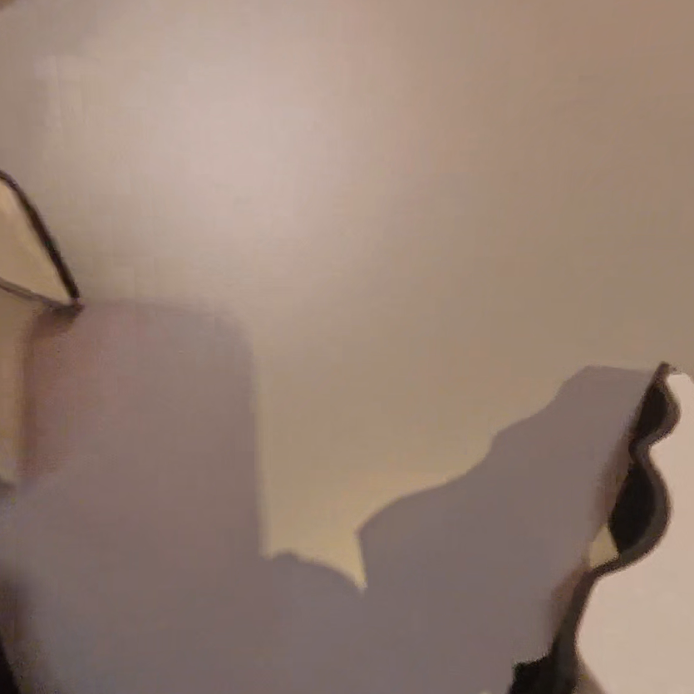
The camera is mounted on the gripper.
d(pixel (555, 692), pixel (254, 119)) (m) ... 0.129
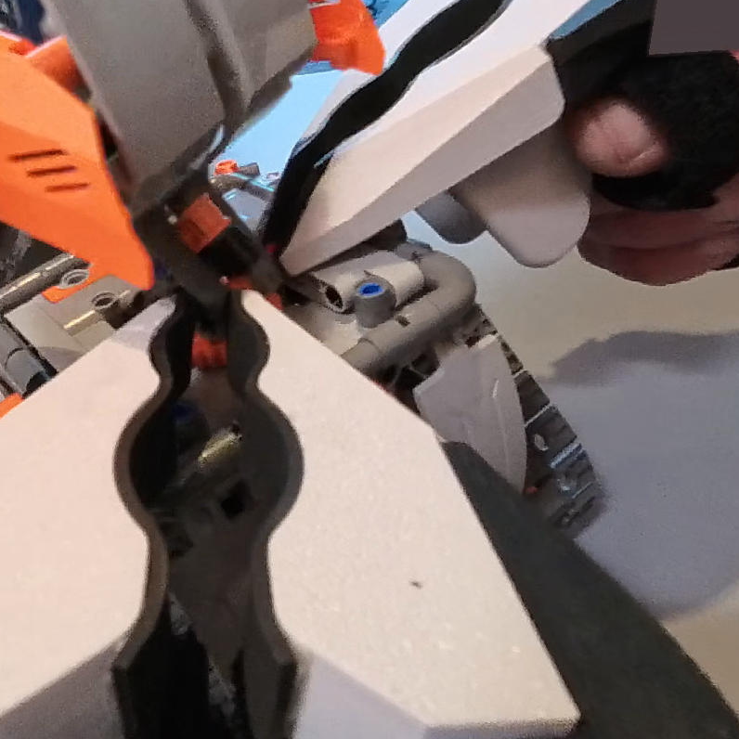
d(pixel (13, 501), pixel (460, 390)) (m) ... 0.105
